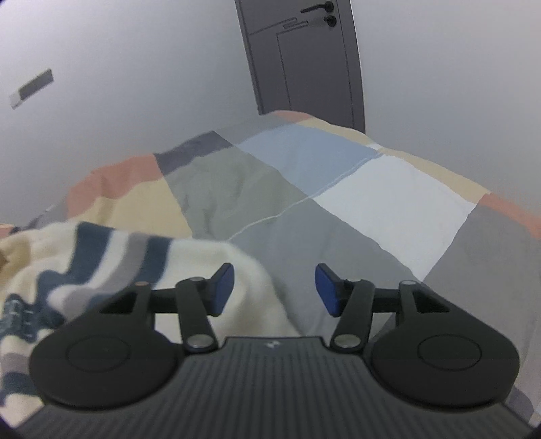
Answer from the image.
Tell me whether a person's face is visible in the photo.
No, there isn't one.

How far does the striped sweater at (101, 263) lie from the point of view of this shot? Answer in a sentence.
It's about 22.3 centimetres away.

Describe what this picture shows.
Two black gripper fingers reach over a surface covered in grey, blue, white and peach patches, with a cream and dark striped soft fabric bunched on the left and pale walls and a dark grey panel behind.

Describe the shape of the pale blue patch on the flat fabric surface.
It is a four-sided patch with straight edges, seen at a slant.

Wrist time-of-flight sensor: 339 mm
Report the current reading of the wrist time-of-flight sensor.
339 mm

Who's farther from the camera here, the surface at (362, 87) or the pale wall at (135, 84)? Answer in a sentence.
The pale wall at (135, 84) is deeper.

